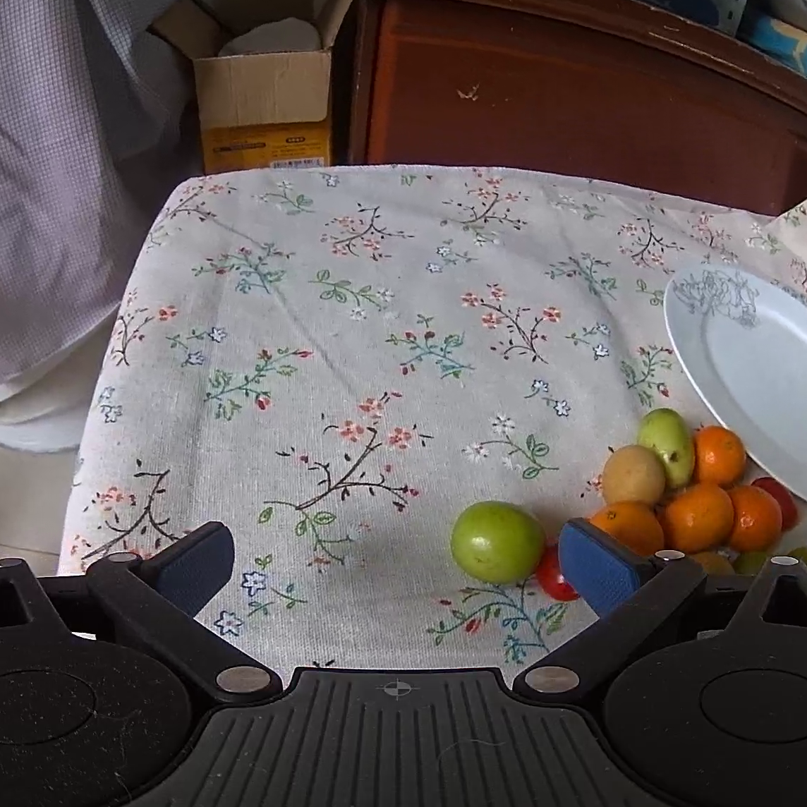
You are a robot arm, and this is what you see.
Q1. Is it false that the cardboard box at (262, 107) sits right of the photo's centre?
A1. yes

Q2. If a curtain were drawn across the photo starting from the left edge, would the cardboard box at (262, 107) be hidden before the centre is?
A2. yes

